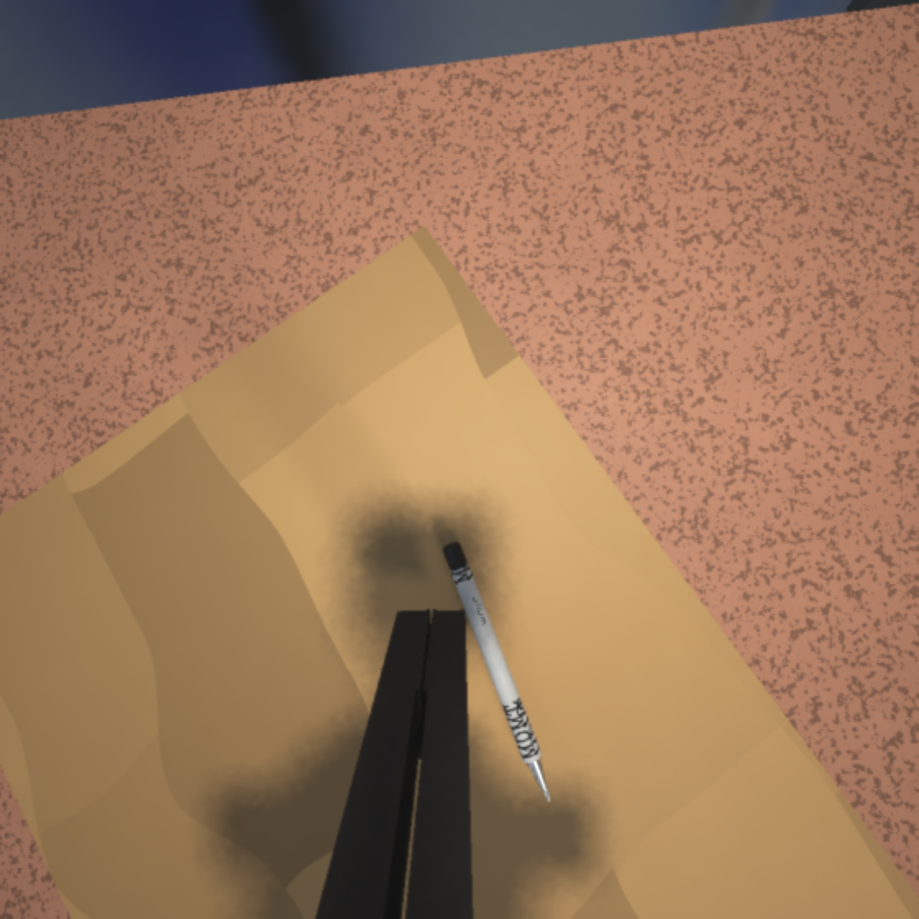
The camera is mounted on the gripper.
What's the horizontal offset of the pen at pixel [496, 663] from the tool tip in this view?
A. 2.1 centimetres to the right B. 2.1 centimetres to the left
A
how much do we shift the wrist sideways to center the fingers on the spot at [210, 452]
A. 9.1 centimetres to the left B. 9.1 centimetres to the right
A
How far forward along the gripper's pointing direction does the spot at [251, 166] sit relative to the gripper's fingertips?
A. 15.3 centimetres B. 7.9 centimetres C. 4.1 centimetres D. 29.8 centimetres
B
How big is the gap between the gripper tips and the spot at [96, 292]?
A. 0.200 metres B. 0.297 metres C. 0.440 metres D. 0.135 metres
A
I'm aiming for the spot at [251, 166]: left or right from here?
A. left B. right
A
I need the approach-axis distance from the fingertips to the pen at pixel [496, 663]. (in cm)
0.6 centimetres
